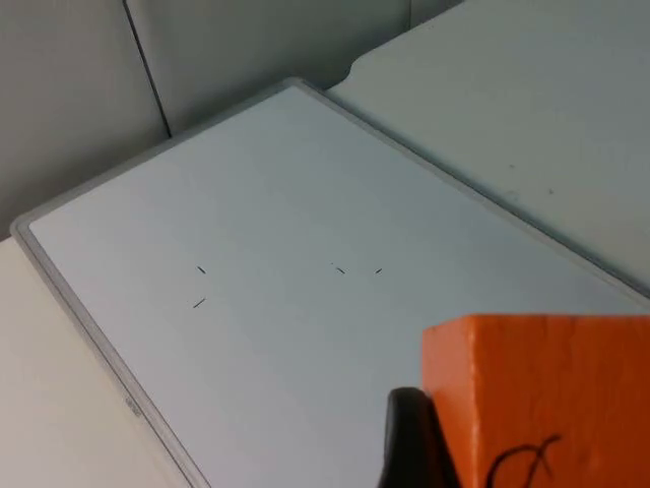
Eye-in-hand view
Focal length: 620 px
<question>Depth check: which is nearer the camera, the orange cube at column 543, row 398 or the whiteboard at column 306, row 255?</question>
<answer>the orange cube</answer>
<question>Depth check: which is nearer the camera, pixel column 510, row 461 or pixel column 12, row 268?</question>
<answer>pixel column 510, row 461</answer>
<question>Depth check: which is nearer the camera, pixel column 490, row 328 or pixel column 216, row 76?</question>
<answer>pixel column 490, row 328</answer>
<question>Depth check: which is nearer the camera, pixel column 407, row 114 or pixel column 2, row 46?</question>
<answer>pixel column 2, row 46</answer>
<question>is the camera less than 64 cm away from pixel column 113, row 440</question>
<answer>yes</answer>
